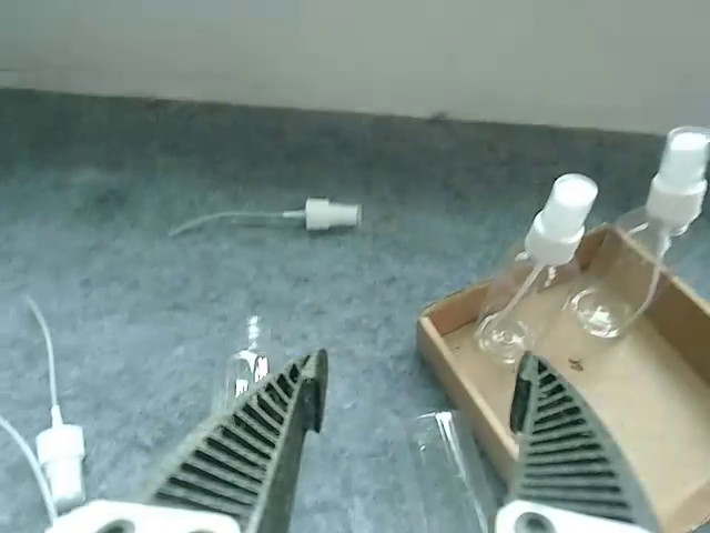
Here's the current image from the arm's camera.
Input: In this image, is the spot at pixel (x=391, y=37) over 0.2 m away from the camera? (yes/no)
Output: yes
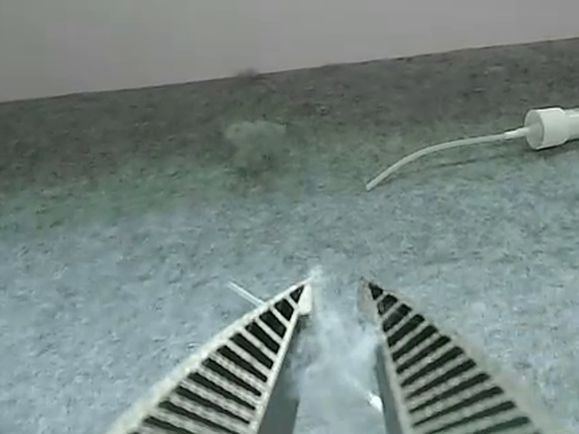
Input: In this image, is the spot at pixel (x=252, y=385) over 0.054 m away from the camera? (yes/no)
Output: yes
